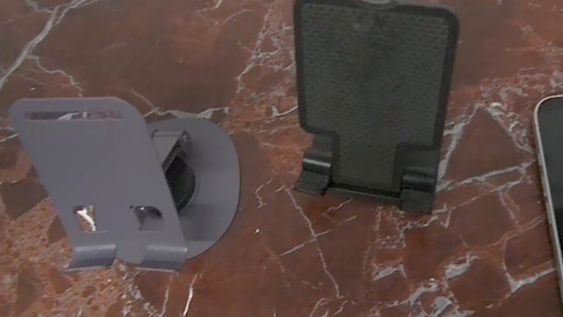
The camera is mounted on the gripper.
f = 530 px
Sliding the purple stand at column 106, row 182 over to the black stand at column 375, row 93 would move it in the image in this vertical direction: up.
In the image, the black stand at column 375, row 93 is, relative to the purple stand at column 106, row 182, on the right.
